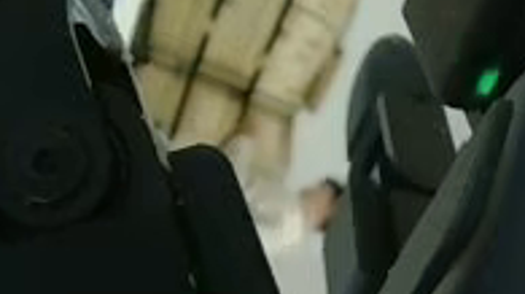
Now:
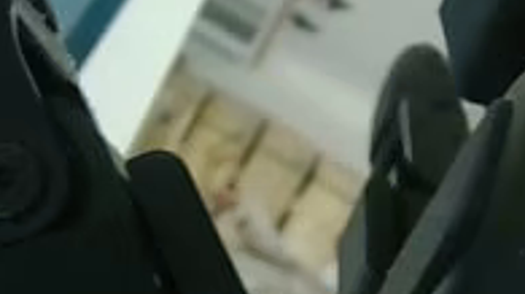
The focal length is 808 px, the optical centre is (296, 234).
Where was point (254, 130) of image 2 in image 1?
out of view
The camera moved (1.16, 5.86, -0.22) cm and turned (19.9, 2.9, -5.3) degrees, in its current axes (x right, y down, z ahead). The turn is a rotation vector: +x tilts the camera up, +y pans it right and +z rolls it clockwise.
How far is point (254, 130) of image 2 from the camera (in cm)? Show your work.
In image 1: out of view, so can't triangulate
Depth: about 390.7 cm
